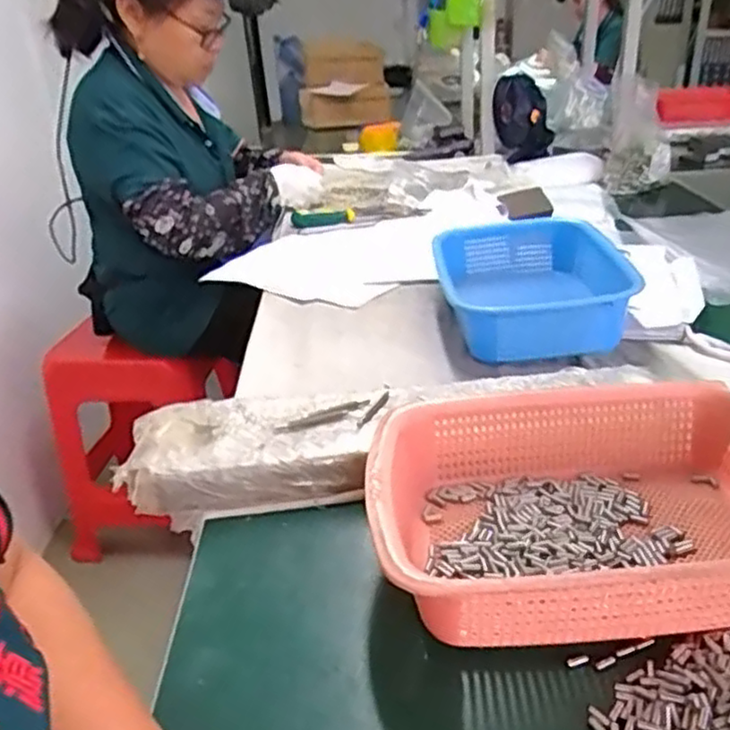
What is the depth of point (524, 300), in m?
0.792
